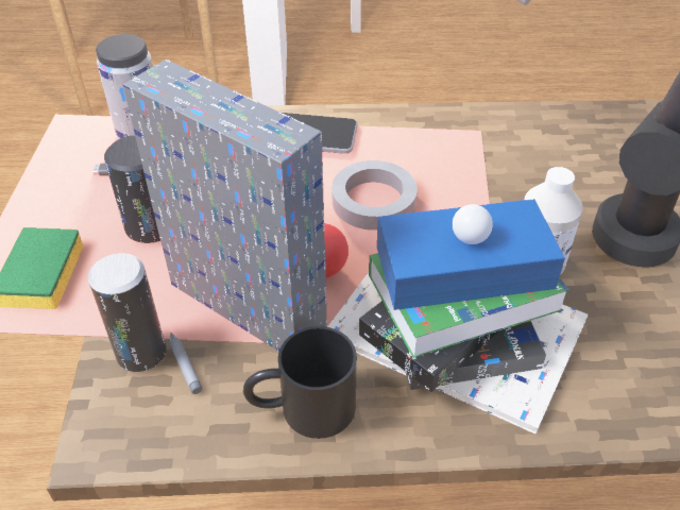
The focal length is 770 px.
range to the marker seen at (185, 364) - 0.817 metres
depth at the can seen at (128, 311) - 0.752 metres
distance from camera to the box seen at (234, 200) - 0.713 metres
